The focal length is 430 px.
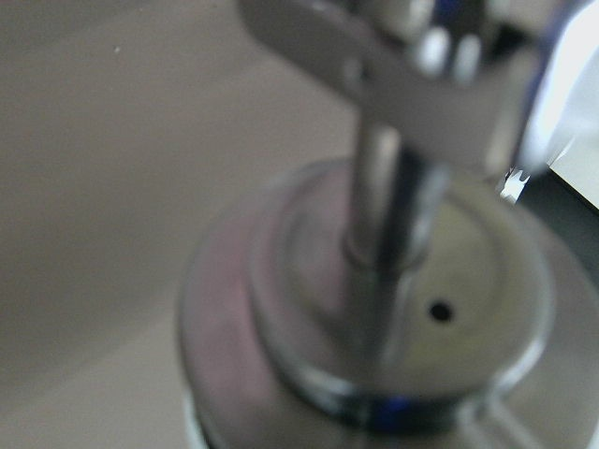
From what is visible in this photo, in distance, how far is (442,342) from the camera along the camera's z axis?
4.14 inches

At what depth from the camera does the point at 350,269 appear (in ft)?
0.38

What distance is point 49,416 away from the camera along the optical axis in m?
0.39

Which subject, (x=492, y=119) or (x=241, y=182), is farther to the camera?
(x=241, y=182)

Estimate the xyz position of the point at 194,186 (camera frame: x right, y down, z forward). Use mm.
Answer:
(-70, -24, 286)

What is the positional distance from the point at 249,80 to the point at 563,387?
0.683 feet

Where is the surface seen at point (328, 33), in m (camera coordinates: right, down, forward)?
(0.005, -0.033, 0.075)

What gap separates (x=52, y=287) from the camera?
0.27 metres

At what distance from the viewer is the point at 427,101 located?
7.0 centimetres

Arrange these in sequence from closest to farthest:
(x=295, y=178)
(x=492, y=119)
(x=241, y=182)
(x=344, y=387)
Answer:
(x=492, y=119) < (x=344, y=387) < (x=295, y=178) < (x=241, y=182)

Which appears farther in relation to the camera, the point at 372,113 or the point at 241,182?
the point at 241,182

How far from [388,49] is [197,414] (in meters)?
0.09

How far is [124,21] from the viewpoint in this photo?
0.596 ft

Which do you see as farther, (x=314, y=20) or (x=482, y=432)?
(x=482, y=432)

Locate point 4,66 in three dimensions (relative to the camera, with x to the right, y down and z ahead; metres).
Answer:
(-0.115, -0.061, 0.167)

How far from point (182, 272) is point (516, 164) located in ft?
0.99

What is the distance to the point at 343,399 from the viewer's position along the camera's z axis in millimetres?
102

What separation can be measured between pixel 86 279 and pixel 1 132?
12.9cm

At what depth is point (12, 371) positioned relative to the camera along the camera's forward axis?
313mm

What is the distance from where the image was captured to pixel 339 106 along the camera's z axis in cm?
31.5

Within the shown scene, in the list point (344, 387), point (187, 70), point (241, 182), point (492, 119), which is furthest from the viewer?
point (241, 182)

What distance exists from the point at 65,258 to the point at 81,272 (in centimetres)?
2.1

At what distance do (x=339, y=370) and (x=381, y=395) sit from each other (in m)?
0.01
